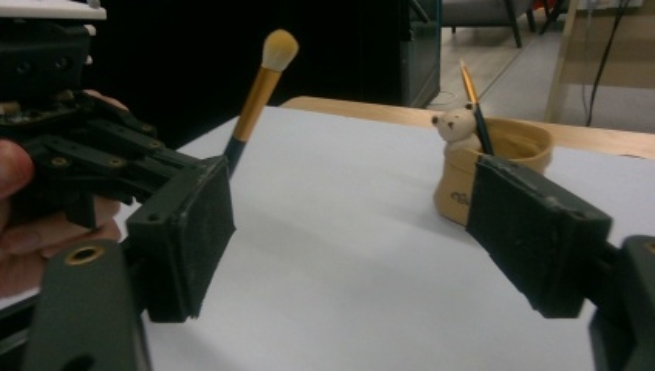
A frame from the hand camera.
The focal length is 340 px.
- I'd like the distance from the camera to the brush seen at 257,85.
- 13 cm
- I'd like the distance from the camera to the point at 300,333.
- 24 cm
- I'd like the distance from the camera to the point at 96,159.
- 16 cm
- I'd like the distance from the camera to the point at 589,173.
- 33 cm
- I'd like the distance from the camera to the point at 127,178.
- 16 cm
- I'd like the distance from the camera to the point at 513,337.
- 21 cm
